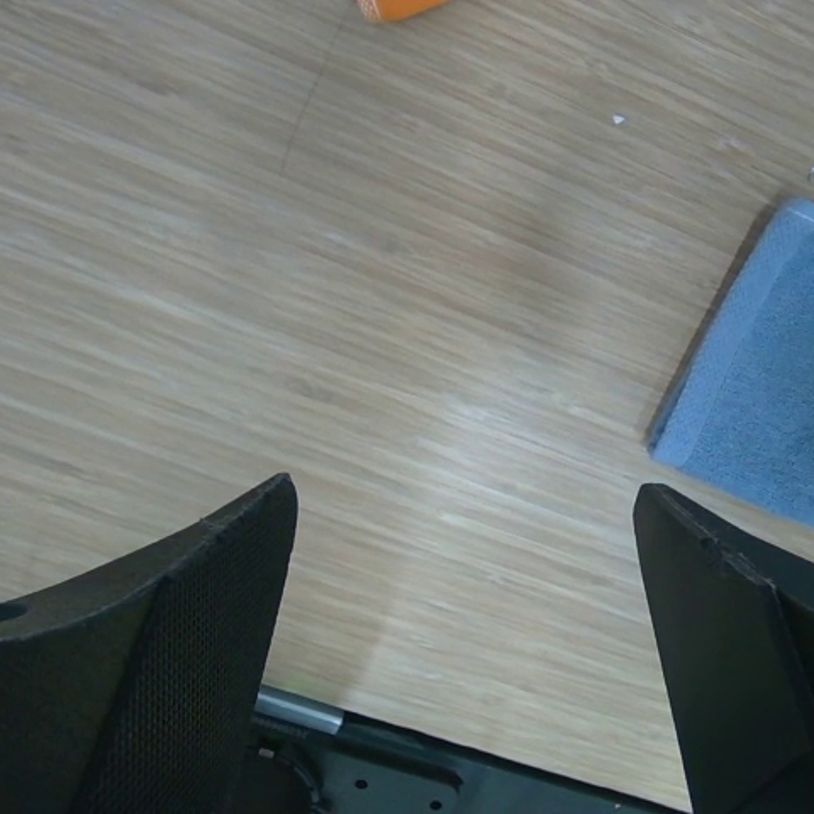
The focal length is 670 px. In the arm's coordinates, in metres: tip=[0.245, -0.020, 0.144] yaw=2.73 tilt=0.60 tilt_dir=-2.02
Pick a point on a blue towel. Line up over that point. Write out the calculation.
Blue towel: at (794, 414)
Going straight down, the gripper lands at: (468, 367)
Error right in the image ≈ 0.138 m
Error up in the image ≈ -0.019 m
Image right, in the arm's axes = (cos(yaw), sin(yaw)) = (cos(2.73), sin(2.73)) = (-0.916, 0.400)
Image up, in the arm's axes = (-sin(yaw), cos(yaw)) = (-0.400, -0.916)
Move = error right · image right + error up · image up = 0.138 · (-0.916, 0.400) + (-0.019) · (-0.400, -0.916) = (-0.119, 0.073) m
New position = tip + move = (0.245, -0.020) + (-0.119, 0.073) = (0.126, 0.053) m
Distance to move = √((-0.119)² + 0.073²) = 0.140 m
Already lined up (within 0.02 m)? 0.140 ≥ 0.02, so no
